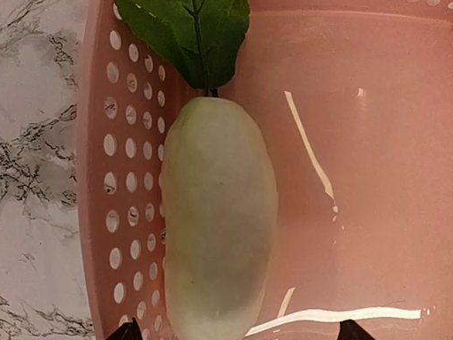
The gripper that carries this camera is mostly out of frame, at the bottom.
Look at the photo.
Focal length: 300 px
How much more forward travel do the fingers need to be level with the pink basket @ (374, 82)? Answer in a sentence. Looking down the gripper's axis, the fingertips are behind the pink basket by 10.5cm.
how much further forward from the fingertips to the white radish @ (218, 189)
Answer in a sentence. The gripper's remaining advance to be level with the white radish is 4.6cm.
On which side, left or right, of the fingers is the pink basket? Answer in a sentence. For alignment with the pink basket, the direction of travel is right.
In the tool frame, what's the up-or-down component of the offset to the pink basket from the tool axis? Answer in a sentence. The TCP, moving up or down in the tool frame to center on the pink basket, needs to go 7.6cm up.
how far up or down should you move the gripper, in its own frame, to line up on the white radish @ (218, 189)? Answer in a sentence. For the arm to point straight at the white radish @ (218, 189), its up/down shift in gripper coordinates is 3.5cm up.
